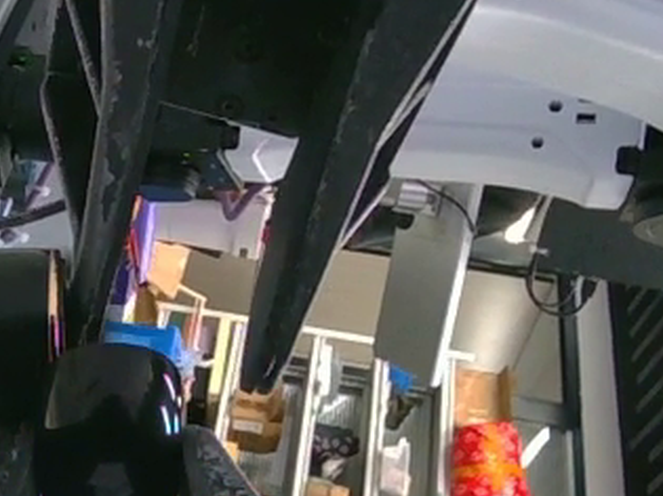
Which is farther away in this picture, point x=514, y=164 or point x=304, y=19? Point x=514, y=164
Please tell me the depth of point x=350, y=440 as seen from the camera. 14.4 feet
what depth is point x=586, y=457 at 15.5 feet
Can you see whether point x=363, y=356 or point x=110, y=186 is farther from the camera? Point x=363, y=356
Estimate the distance from the camera to point x=443, y=385. 15.1 feet
If I drew a straight line from point x=110, y=186 to point x=304, y=19, how long would it be? 0.2 feet
